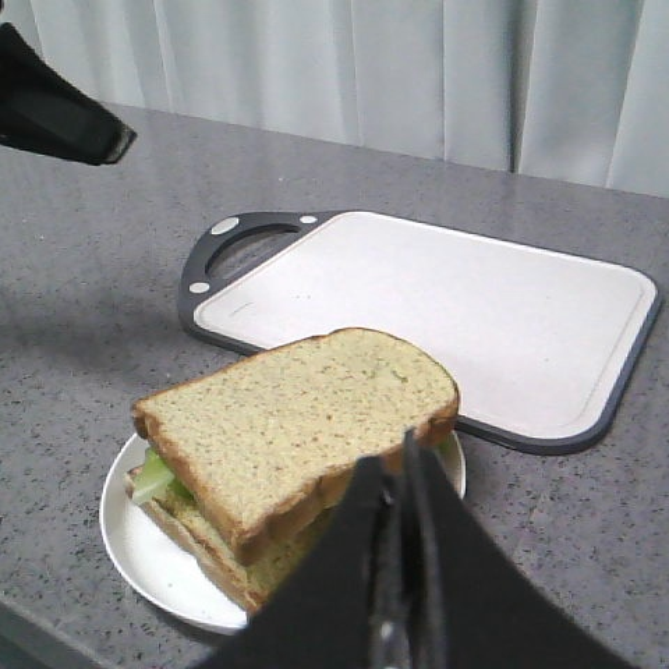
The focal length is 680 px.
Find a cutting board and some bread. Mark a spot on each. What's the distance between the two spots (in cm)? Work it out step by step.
Cutting board: pixel (537, 331), depth ≈ 49.1 cm
Bread: pixel (265, 435), depth ≈ 31.6 cm
Difference across the image ≈ 17.0 cm
Depth difference = 49.1 - 31.6 = 17.5 cm
Total distance = √(difference across the image² + depth difference²) = √(17.0² + 17.5²) = 24.4 cm
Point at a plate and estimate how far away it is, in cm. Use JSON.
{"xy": [159, 570], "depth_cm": 32.6}
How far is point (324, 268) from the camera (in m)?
0.575
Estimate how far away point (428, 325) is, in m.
0.498
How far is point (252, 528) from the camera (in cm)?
27.1
